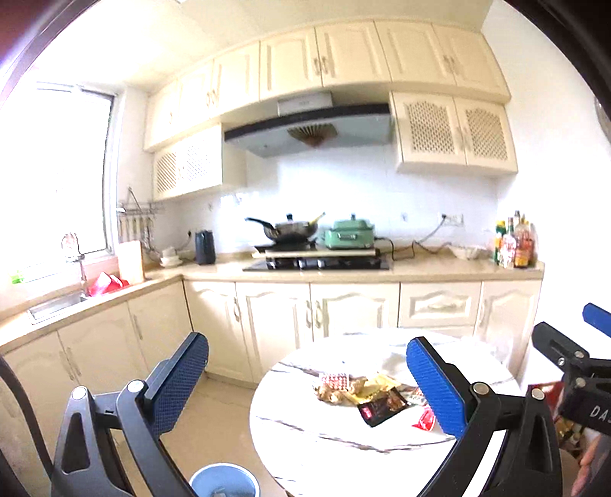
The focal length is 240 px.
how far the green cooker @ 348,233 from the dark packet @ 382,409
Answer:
about 96.7 cm
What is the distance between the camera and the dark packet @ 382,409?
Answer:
about 28.1 cm
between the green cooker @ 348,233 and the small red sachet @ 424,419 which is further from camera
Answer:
the green cooker
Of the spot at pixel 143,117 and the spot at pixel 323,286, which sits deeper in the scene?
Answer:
the spot at pixel 143,117
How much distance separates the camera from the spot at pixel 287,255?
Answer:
about 123.0 cm
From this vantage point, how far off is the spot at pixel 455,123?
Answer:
about 101.1 cm
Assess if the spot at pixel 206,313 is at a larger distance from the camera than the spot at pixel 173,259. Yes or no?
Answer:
no
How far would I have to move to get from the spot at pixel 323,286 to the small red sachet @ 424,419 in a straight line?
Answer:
about 90.5 cm
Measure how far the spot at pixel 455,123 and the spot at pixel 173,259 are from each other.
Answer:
about 205.3 cm
